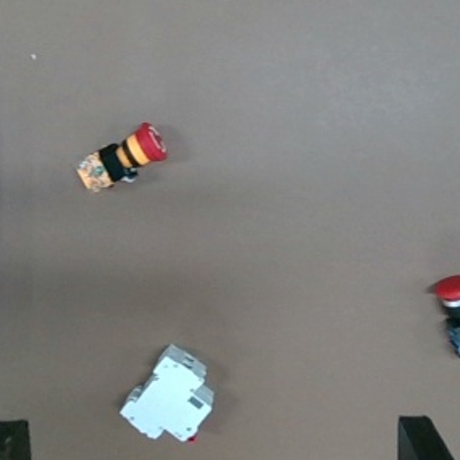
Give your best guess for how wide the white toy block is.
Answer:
8.4 centimetres.
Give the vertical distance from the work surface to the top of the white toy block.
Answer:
3.4 centimetres.
